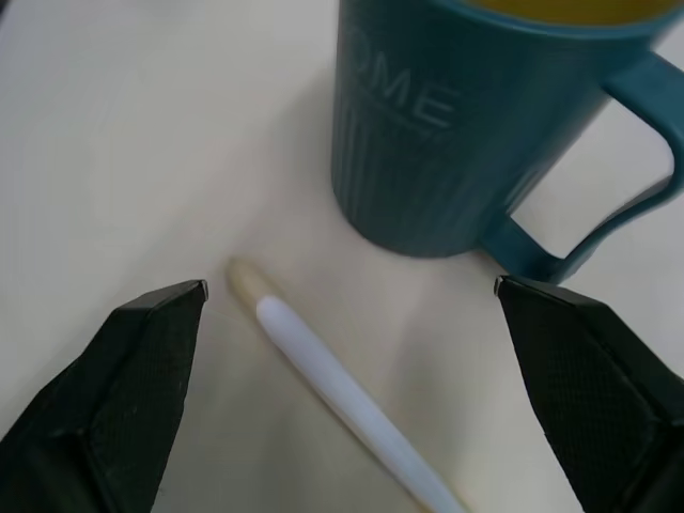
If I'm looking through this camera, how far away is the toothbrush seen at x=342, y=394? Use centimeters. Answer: 13.1
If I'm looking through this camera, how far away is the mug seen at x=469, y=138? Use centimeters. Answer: 9.8
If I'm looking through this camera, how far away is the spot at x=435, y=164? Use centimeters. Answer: 10.9
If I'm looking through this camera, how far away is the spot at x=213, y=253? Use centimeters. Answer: 15.2
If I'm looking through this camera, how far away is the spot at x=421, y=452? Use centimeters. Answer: 12.5
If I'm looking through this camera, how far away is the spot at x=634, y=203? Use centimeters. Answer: 10.5
